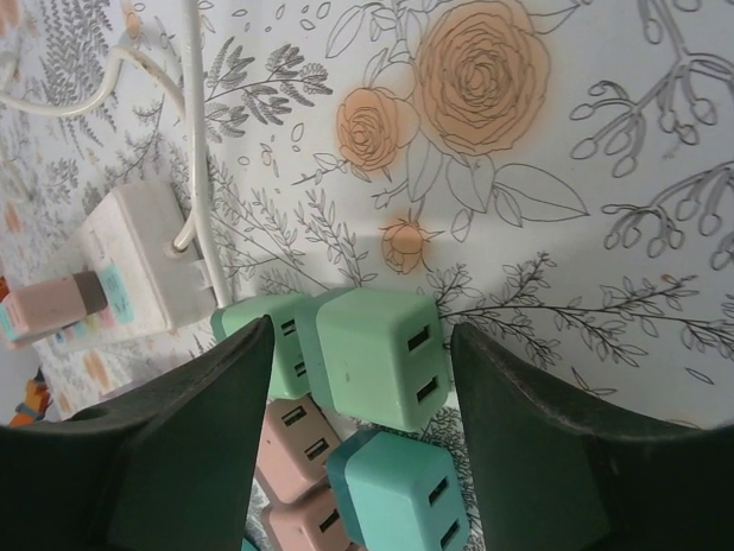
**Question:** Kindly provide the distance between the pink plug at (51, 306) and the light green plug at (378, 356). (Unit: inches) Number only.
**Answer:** 9.0

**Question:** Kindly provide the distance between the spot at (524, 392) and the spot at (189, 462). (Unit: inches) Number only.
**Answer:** 2.4

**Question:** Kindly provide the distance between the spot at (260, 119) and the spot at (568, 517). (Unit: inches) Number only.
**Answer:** 6.7

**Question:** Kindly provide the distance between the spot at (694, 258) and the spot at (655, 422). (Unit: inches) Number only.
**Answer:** 1.8

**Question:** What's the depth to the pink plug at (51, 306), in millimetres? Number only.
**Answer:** 272

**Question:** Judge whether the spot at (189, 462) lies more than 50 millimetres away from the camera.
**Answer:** yes

